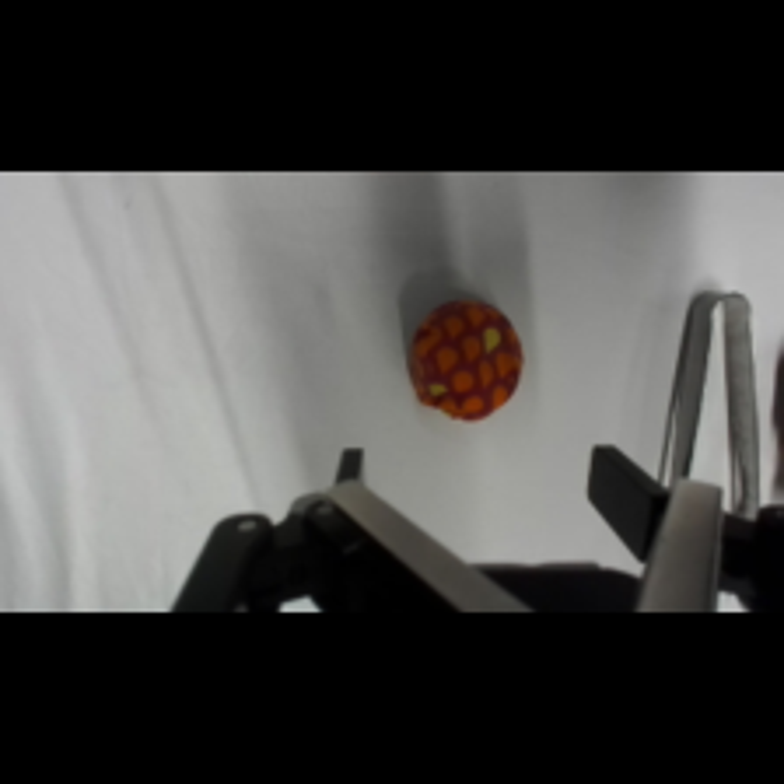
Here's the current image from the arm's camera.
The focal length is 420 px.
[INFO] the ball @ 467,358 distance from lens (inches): 8.6
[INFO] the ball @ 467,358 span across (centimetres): 5.9
